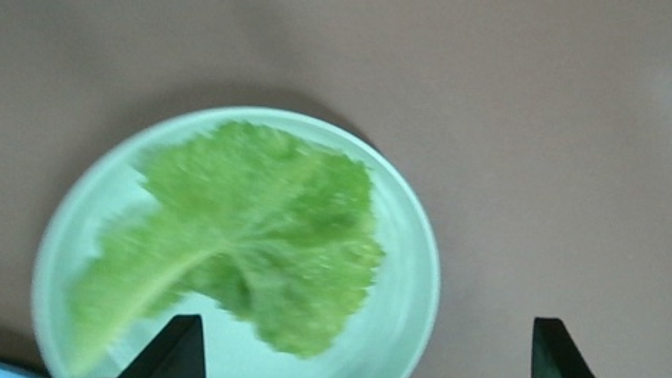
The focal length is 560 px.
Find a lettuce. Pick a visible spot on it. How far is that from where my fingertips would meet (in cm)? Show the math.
Where the fingertips would meet: pixel (368, 349), depth: about 16.4 cm
Lettuce: pixel (248, 240), depth: about 28.4 cm
Ahead = object depth - fingertip depth = 28.4 - 16.4 = 12.0 cm
Right of the fingertips: about -6.9 cm
Down from the fingertips: about -1.0 cm
Distance = sqrt(ahead^2 + right^2 + down^2) = sqrt(12.0^2 + (-6.9)^2 + (-1.0)^2) = 13.9 cm
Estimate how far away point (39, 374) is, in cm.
29.3
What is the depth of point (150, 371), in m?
0.121
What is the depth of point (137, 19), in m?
0.274
